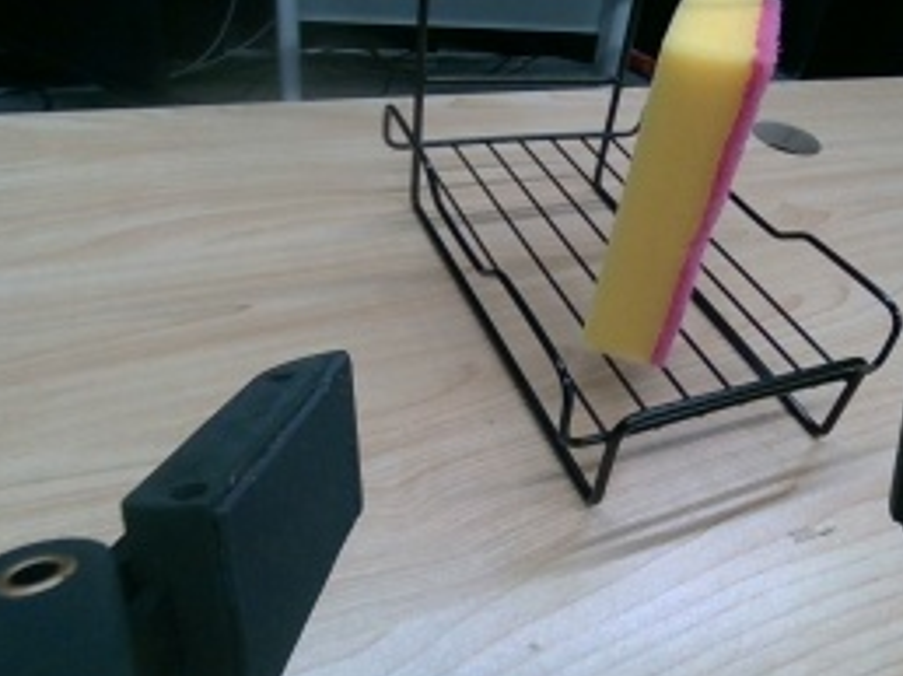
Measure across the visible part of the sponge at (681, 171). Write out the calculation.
Physical size ≈ 2.8 cm
Opposite edges: (634, 158), (728, 184)
Apparent size = √((728 - 634)² + (184 - 158)²) = 98 px
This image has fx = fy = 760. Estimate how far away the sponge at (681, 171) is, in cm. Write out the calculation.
Distance = focal length · physical size / apparent size = 760 · 2.8 / 98 = 21.7 cm
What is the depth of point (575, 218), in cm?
39.7
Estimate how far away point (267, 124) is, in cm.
41.5
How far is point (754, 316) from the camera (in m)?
0.360
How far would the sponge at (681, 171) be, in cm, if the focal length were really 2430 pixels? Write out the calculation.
Distance = focal length · physical size / apparent size = 2430 · 2.8 / 98 = 69.4 cm
